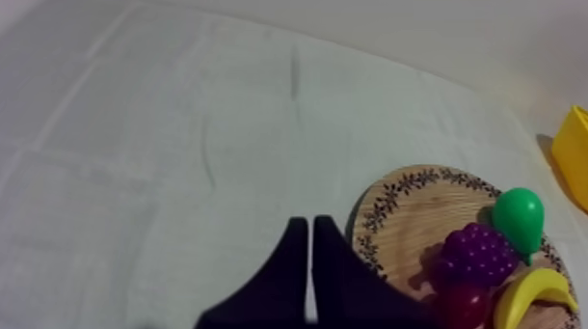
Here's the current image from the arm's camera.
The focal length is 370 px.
Say the depth of point <62, 102>. Reply in plain English.
It's 0.391 m away.
Estimate the extra distance from the camera to point <159, 144> compared with the banana at <531, 299>. Reply in plain English.
0.098 m farther.
Compute the depth of point <287, 111> in camera coordinates. Reply in plain English.
0.474 m or so.
distance camera point <386, 16>
Reply in plain English.
Close to 0.614 m.
depth of point <450, 315>
Reply in plain English.
Around 0.278 m.
How far is point <62, 102> away from the banana at <531, 299>? Reply in plain English.
Roughly 0.563 m in a straight line.
